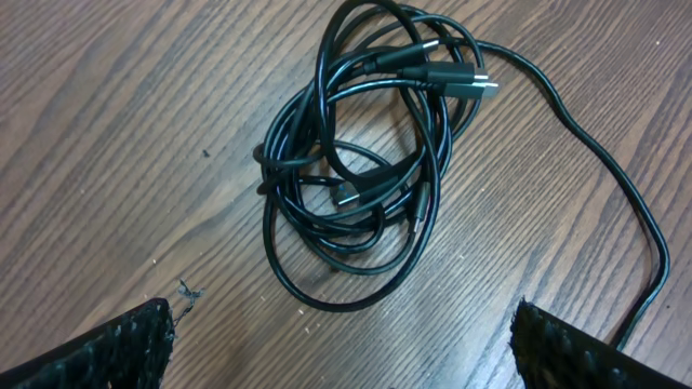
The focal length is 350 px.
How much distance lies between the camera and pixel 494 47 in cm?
21.9

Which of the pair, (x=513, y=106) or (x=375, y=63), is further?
(x=513, y=106)

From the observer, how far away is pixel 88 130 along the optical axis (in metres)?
0.206

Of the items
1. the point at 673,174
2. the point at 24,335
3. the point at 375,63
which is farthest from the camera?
the point at 673,174

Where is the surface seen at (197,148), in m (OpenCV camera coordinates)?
(-0.089, -0.028, 0.207)

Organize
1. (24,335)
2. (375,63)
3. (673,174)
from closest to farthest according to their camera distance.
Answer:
(375,63) < (24,335) < (673,174)

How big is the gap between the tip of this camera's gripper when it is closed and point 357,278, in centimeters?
10.9

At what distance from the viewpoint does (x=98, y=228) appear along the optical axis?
20.0 centimetres

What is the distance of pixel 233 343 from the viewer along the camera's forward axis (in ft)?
0.641

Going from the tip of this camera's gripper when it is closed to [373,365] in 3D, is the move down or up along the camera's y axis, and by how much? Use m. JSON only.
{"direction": "down", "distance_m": 0.063}

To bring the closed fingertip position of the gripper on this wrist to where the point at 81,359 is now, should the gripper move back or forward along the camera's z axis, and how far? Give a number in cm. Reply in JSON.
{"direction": "back", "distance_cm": 3.2}

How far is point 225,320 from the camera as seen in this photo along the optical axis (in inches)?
7.74

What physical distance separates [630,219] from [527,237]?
0.224 ft

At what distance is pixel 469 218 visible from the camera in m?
0.210

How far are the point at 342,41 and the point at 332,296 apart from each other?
0.154 meters

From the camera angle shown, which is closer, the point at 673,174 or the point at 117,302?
the point at 117,302

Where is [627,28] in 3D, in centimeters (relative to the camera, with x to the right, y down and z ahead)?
(18.5, -11.0, 23.0)

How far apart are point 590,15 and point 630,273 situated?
0.168 metres

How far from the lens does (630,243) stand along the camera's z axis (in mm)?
213

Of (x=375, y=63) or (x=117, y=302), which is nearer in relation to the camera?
(x=375, y=63)

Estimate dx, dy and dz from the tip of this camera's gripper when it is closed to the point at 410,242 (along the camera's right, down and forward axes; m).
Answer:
(0.035, -0.008, 0.095)

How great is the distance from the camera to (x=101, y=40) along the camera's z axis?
0.213m

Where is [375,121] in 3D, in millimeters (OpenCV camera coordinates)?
(17, -45, 214)

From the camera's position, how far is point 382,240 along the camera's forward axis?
205 mm

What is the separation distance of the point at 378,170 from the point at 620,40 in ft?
0.610

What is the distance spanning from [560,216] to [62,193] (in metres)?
0.295

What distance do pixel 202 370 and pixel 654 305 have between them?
0.267 metres
